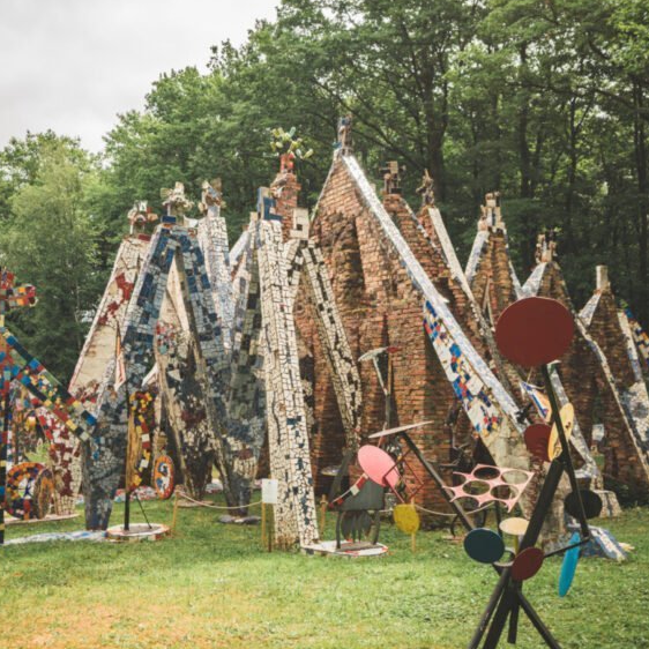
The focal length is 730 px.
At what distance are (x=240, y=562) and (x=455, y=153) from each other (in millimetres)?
20926

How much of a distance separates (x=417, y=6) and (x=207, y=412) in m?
15.7

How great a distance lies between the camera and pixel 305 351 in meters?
12.6

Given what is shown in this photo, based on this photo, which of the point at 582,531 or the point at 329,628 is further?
the point at 329,628

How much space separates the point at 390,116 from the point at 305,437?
1789cm

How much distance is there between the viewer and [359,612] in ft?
19.0

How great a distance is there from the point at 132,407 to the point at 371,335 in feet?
11.9

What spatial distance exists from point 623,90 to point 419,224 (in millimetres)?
12504

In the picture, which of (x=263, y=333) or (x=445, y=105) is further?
(x=445, y=105)

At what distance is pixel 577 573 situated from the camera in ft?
23.2

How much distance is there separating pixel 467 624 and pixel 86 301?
24.6 metres

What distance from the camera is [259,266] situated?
9556mm

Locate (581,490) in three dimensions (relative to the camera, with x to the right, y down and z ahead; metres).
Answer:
(1.53, 0.99, 4.33)

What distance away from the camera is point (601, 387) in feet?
42.1

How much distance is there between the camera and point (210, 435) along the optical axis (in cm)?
1237

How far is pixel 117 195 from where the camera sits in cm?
2649

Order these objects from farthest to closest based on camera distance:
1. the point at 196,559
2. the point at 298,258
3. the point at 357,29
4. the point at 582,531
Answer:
the point at 357,29
the point at 298,258
the point at 196,559
the point at 582,531

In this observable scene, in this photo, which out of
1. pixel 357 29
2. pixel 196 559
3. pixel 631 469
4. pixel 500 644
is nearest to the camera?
pixel 500 644

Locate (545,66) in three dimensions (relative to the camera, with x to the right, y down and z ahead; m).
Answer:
(5.77, -6.74, 19.11)

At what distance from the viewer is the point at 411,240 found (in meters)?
11.8

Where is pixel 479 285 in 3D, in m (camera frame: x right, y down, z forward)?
(2.90, -0.72, 13.61)

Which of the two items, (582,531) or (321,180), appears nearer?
(582,531)

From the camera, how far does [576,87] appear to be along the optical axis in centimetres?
1977
